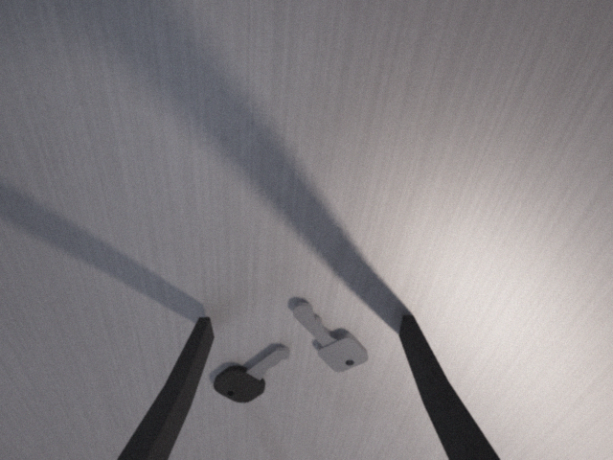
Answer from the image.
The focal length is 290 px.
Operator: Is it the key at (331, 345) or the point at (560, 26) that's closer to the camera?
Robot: point at (560, 26)
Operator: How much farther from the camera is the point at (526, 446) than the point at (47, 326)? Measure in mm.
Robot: 33
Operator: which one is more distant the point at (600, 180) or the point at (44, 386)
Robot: point at (44, 386)
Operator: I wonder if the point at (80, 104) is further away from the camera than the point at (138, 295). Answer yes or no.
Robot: No.
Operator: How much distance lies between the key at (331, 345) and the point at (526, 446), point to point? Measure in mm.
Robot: 140
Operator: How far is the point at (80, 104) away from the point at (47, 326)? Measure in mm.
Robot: 105
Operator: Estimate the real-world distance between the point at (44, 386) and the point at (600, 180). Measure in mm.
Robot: 258
